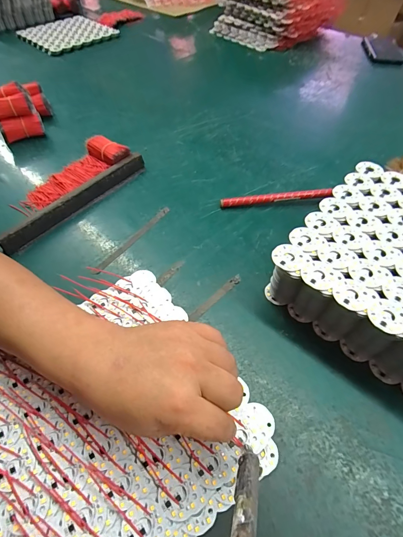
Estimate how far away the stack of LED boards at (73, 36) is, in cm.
86.0
